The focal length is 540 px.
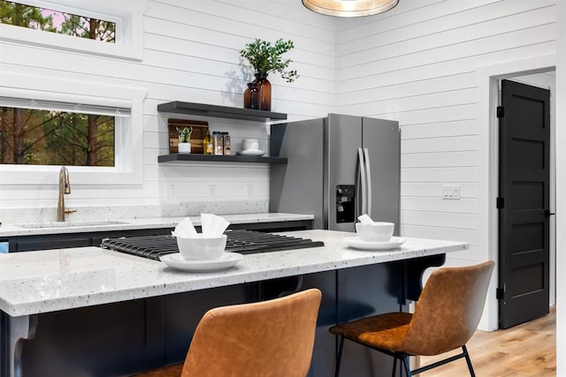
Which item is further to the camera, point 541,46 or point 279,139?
point 279,139

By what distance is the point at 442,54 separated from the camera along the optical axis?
4602 mm

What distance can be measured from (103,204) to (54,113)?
745 mm

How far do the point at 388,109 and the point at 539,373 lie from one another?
2634mm

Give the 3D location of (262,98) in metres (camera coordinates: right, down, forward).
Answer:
(-0.18, -0.78, 4.63)

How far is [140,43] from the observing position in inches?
163

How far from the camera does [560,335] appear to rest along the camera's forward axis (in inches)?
124

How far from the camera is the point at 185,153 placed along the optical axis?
4.21m

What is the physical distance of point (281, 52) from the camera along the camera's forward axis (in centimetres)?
461

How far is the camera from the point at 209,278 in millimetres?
1465

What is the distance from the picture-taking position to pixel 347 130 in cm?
443

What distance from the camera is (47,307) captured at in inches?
47.1

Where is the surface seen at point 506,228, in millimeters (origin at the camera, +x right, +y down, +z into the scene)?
(1802, 321, 4328)

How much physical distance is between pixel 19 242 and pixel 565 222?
3.11 m

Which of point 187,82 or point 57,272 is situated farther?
point 187,82

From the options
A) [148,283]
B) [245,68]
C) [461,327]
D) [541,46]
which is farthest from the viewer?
[245,68]

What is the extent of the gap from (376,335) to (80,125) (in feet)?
9.61

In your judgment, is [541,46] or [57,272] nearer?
[57,272]

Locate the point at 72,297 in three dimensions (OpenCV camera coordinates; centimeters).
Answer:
(-48, 25, 123)

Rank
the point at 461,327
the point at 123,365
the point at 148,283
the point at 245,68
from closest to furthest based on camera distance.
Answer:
1. the point at 148,283
2. the point at 123,365
3. the point at 461,327
4. the point at 245,68

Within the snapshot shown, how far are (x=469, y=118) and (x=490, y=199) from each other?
2.25 ft

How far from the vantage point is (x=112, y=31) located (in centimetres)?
415

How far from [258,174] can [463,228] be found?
1.85 metres
